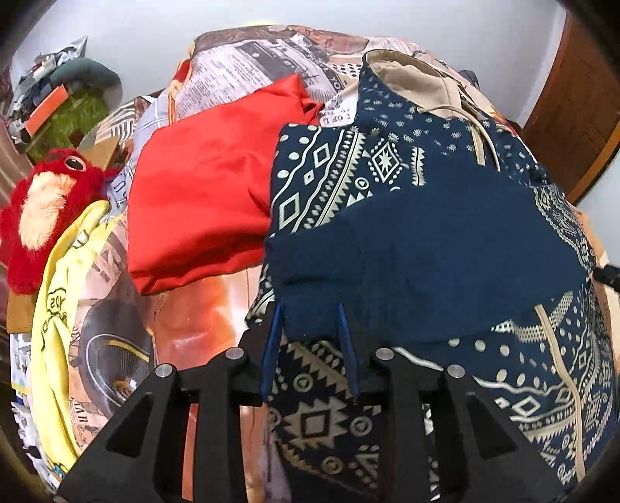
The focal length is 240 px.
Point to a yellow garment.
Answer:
(62, 309)

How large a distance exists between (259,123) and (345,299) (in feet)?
0.68

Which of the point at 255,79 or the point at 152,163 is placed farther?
the point at 255,79

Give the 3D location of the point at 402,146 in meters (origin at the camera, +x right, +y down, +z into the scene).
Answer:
(0.088, -0.099, 0.200)

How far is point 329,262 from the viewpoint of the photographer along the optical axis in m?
0.13

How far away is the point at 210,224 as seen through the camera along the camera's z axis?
0.18 m

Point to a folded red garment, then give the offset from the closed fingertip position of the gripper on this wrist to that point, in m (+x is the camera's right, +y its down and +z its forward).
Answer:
[202, 197], offset (-0.101, -0.083, 0.072)

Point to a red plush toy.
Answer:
(42,209)

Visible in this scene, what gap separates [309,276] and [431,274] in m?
0.07

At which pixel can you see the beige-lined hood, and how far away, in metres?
(410, 83), 0.268 metres

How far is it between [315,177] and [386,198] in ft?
0.18

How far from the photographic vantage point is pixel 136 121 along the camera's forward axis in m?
0.53

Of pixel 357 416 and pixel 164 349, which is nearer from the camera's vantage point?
pixel 357 416

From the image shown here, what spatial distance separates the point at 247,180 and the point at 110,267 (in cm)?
17.6

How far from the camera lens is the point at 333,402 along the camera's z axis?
0.11 m

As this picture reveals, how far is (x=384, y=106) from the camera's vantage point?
244 millimetres

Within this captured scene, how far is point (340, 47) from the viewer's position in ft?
1.31

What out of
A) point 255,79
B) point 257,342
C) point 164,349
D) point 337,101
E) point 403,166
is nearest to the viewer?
point 257,342

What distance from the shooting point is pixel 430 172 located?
18.8 centimetres

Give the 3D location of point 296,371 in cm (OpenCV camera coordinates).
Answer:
(-0.9, 7.5, 13.3)

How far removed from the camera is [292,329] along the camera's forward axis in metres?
0.12
